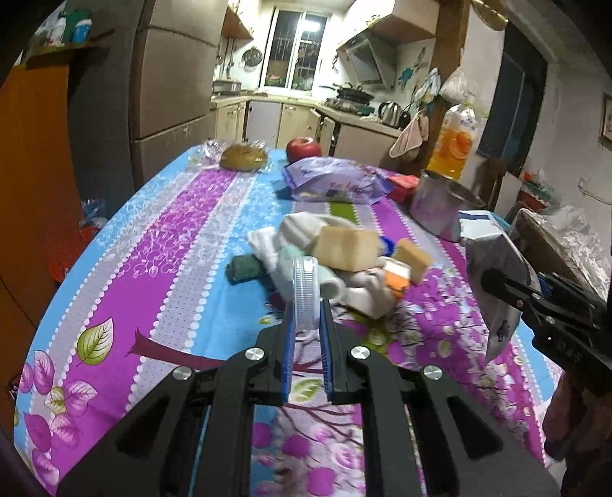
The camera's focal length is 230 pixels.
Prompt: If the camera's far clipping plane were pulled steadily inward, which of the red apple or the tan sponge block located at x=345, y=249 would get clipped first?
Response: the red apple

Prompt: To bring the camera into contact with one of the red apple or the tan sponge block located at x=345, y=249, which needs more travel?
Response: the red apple

